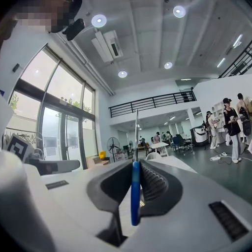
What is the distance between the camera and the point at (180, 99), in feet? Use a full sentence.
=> Relative to the camera, the point at (180, 99) sits at a depth of 12.5 ft.
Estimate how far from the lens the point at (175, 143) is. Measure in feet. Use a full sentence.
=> The photo places the point at (175, 143) at a depth of 10.3 ft.
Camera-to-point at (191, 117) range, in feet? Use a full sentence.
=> The point at (191, 117) sits 10.8 ft from the camera.
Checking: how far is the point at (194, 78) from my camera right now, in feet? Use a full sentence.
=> From the lens, the point at (194, 78) is about 11.3 ft away.
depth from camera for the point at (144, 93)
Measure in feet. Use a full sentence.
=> The photo places the point at (144, 93) at a depth of 14.8 ft.
